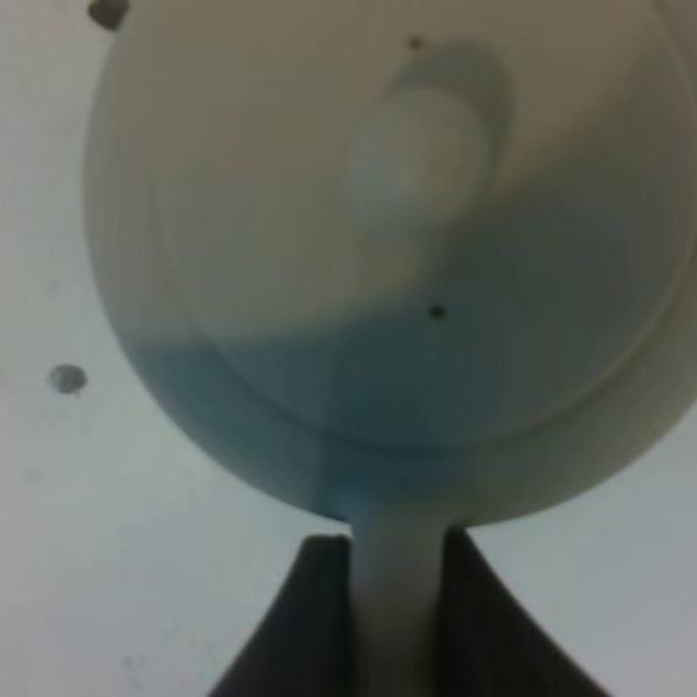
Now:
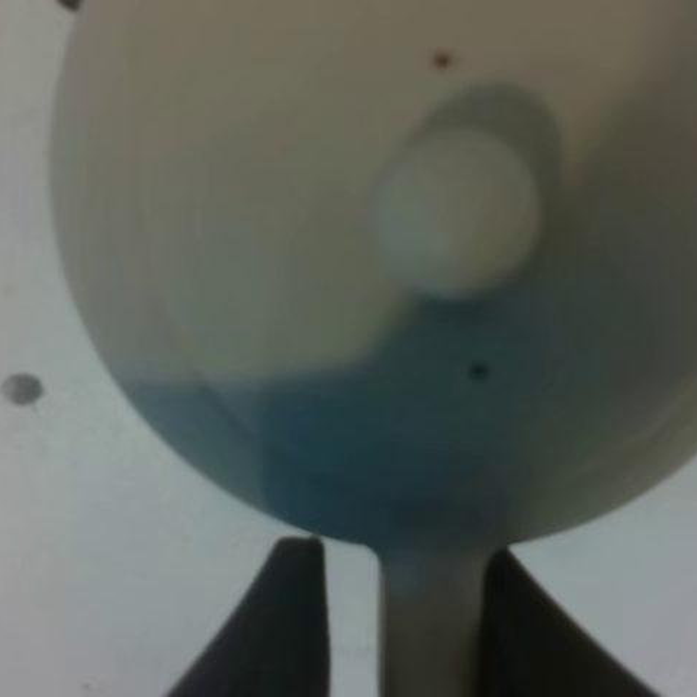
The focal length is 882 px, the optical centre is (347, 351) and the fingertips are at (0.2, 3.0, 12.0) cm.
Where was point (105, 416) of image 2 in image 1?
[142, 403]
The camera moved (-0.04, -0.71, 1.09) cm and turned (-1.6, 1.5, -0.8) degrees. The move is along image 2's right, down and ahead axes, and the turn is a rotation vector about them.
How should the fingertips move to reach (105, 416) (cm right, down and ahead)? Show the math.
In image 1: (142, 403)
Lens distortion: small
With the camera's turn undone = (142, 403) rotated by (1.6, -1.5, 0.8) degrees = (117, 376)
Shift in y = 376 - 416 = -40 px
Pixels from centre = 376 - 351 = 25 px
Depth = (focal length · move down - pixels from centre · move ahead) / shift = (882 · (-0.71) - 25 · 1.09) / (-40) = (-626.22 - 27.25) / (-40) = -653.47 / (-40) = 16.3 cm
Right of the camera = (x - centre x) · depth / focal length = (105 - 347) · 16.3 / 882 = -4.5 cm
Down from the camera = (y - centre y) · depth / focal length = (416 - 351) · 16.3 / 882 = 1.2 cm
Offset = (right, down, depth) - fingertips = (-4.5, 1.2, 16.3) - (0.2, 3.0, 12.0) = (-4.7, -1.8, 4.3) cm
Between the fingers? no
